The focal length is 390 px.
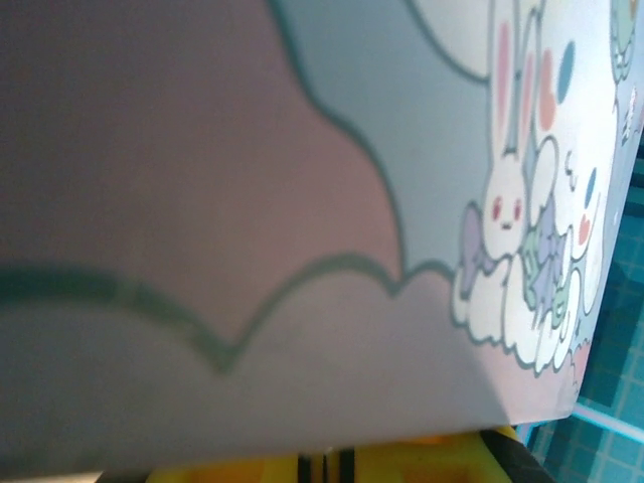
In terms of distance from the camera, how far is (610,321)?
21.34 inches

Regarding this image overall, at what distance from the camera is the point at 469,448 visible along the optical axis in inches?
2.27

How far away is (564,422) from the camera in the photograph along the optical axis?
21.28 inches

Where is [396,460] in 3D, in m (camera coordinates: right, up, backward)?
(0.011, -0.032, -0.056)

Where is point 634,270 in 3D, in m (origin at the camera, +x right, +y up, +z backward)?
(0.438, -0.041, -0.543)

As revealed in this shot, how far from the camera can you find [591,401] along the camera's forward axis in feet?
1.75

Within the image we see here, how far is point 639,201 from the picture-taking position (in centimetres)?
55.6

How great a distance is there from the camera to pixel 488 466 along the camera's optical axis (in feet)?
0.18

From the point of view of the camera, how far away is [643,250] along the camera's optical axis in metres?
0.54

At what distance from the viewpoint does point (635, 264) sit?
1.785ft

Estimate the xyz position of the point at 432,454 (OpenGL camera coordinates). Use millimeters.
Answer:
(16, -31, -57)

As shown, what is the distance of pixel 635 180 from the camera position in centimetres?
56.3
